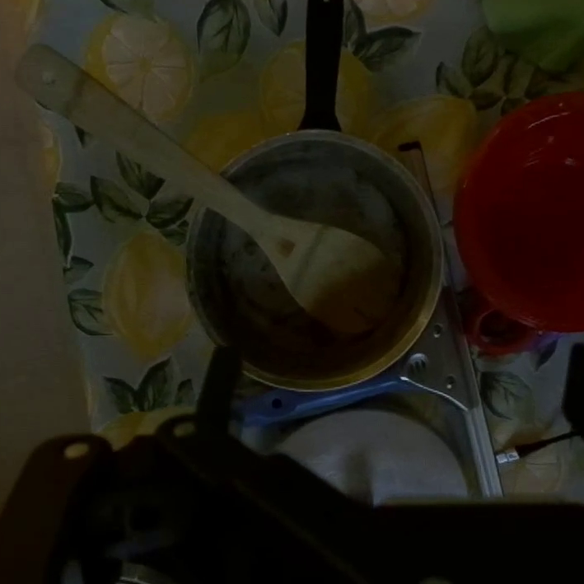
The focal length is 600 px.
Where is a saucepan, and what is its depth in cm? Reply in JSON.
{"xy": [314, 175], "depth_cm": 42.0}
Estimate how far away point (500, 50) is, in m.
0.41
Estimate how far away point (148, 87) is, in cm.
41.8
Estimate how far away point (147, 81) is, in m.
0.42
